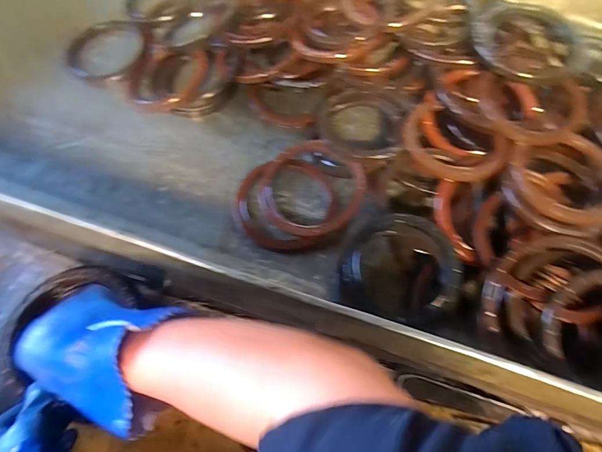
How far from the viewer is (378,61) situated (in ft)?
2.18

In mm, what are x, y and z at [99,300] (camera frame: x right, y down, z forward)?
(-204, 76, 353)

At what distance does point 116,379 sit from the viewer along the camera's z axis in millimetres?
256

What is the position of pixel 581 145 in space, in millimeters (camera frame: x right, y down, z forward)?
(394, -112, 490)

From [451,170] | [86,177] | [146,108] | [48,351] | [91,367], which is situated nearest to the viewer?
[91,367]

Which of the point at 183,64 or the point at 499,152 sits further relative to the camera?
the point at 183,64

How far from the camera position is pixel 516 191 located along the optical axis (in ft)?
1.52

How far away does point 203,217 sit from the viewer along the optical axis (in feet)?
1.74

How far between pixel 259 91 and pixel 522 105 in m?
0.42

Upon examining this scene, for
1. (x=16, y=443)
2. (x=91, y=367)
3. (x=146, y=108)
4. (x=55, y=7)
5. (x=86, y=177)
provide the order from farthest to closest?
(x=55, y=7)
(x=146, y=108)
(x=86, y=177)
(x=16, y=443)
(x=91, y=367)

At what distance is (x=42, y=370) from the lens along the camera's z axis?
30.7cm

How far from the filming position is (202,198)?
1.787 feet

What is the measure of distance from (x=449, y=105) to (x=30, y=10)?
0.80 meters

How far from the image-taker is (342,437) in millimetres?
148

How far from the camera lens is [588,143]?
19.05 inches

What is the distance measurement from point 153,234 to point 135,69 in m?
0.34

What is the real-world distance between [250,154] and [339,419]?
47.6cm

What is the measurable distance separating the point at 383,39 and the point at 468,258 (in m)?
0.39

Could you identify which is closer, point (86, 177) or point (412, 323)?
point (412, 323)

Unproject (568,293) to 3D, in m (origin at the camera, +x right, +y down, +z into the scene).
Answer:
(0.316, 0.079, 0.413)

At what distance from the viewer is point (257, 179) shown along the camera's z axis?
543mm

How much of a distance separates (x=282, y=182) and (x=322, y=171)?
6.5 cm
